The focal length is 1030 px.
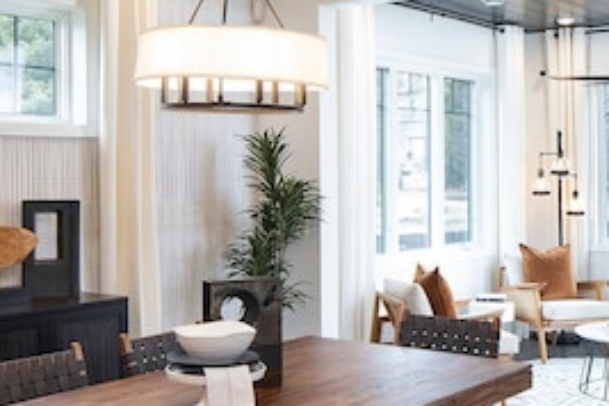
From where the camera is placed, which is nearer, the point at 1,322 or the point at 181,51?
the point at 181,51

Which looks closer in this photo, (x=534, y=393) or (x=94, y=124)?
(x=94, y=124)

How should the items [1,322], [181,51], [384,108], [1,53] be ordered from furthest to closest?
1. [384,108]
2. [1,53]
3. [1,322]
4. [181,51]

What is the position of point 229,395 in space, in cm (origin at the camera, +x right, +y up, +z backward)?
(-21, -55, -289)

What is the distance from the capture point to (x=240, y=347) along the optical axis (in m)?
3.14

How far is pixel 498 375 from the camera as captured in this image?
350 cm

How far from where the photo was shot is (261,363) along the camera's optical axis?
128 inches

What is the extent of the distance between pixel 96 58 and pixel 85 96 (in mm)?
194

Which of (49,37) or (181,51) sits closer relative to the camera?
(181,51)

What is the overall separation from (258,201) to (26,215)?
1717mm

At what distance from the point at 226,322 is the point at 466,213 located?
6201 mm

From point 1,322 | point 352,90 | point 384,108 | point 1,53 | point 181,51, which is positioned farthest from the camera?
point 384,108

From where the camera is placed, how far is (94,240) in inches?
199

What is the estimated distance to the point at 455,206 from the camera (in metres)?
9.00

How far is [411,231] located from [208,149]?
3.13 metres

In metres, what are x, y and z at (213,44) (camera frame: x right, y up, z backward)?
(-0.26, 0.44, -2.96)

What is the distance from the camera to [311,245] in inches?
234

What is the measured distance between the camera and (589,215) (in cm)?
944

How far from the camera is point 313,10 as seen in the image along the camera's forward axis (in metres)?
5.89

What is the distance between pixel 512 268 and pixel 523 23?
2.11m

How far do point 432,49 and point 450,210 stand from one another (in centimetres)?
140

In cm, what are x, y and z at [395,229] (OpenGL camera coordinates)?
(72, -21, -824)

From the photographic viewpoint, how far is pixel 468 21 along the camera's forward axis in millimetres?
8872
